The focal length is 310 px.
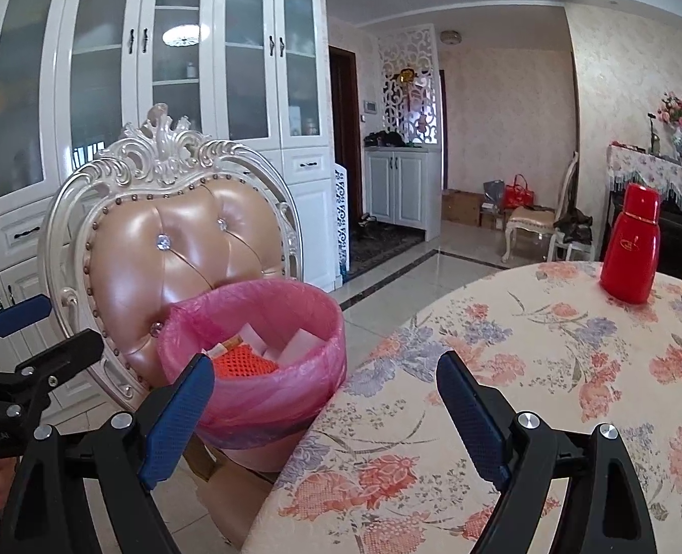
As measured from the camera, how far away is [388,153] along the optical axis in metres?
3.140

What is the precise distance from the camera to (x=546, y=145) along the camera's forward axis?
2922mm

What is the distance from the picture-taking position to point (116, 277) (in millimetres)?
340

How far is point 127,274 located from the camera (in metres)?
0.353

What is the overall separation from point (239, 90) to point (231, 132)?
8.97 inches

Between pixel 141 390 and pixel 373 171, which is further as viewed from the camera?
pixel 373 171

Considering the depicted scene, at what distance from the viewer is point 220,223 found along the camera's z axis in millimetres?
503

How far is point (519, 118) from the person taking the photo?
119.85 inches

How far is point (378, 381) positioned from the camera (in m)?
0.336

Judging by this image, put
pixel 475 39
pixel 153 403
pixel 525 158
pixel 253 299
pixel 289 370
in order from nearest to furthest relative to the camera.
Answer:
pixel 153 403, pixel 289 370, pixel 253 299, pixel 475 39, pixel 525 158

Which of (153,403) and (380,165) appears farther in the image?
(380,165)

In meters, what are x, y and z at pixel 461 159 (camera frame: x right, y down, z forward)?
(1.656, -1.592, 3.817)

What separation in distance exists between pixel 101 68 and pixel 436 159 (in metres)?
3.028

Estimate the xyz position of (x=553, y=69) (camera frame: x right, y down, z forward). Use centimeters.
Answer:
(259.5, -246.0, 242.6)

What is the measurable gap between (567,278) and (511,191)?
3417 millimetres

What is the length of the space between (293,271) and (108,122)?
1.062 metres

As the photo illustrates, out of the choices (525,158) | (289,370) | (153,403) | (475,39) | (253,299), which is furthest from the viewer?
(525,158)

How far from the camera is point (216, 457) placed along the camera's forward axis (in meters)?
0.462

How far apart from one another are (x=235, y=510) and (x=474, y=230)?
377.9 cm

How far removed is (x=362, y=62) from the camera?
2919mm

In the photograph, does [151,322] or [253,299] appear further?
[253,299]

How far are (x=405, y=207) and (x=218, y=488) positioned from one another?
3.183 metres

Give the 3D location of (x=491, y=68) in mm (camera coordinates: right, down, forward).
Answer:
(1974, -2654, 2978)
